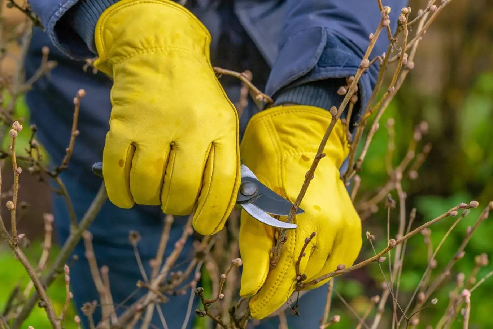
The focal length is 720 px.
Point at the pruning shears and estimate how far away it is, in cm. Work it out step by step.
Position in the image: (253, 199)
Opposite edges: (95, 163), (302, 212)
Span in pixels = √((302 − 95)² + (212 − 163)²) = 213 px
Actual span ≈ 19.7 cm
Distance from the camera = focal length × actual span / span in pixels = 720 × 19.7 / 213 = 66.6 cm
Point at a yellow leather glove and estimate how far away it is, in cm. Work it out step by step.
Position in the image: (321, 203)
Opposite edges: (281, 305), (303, 106)
Span in pixels = √((303 − 281)² + (305 − 106)²) = 200 px
Actual span ≈ 19.5 cm
Distance from the camera = focal length × actual span / span in pixels = 720 × 19.5 / 200 = 70.2 cm
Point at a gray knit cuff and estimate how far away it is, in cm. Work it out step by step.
Position in the image: (313, 94)
Opposite edges: (274, 99), (345, 83)
Span in pixels = √((345 − 274)² + (99 − 83)²) = 73 px
Actual span ≈ 7.7 cm
Distance from the camera = focal length × actual span / span in pixels = 720 × 7.7 / 73 = 75.9 cm
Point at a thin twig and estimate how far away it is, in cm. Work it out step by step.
Position in the image: (383, 252)
Opposite edges: (296, 289), (474, 201)
Span in pixels = √((474 − 296)² + (289 − 201)²) = 199 px
Actual span ≈ 17.2 cm
Distance from the camera = focal length × actual span / span in pixels = 720 × 17.2 / 199 = 62.2 cm
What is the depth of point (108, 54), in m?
0.717
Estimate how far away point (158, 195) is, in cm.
66.9
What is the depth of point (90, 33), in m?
0.724
